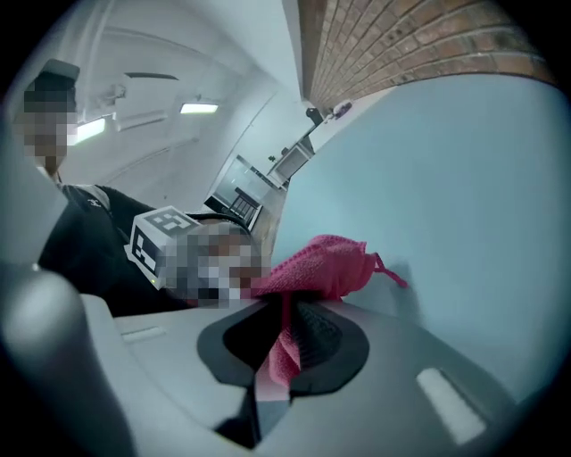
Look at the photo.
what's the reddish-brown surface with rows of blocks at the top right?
it looks like a brick wall.
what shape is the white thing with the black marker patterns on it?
boxy, like a cube
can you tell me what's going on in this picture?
a gripper camera looks out over a pale blue surface with a bright pink mesh-like item at the jaws, while a person in dark clothes with a blurred face is off to the left in a white room.
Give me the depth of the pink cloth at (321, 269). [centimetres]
Roughly 9.1cm.
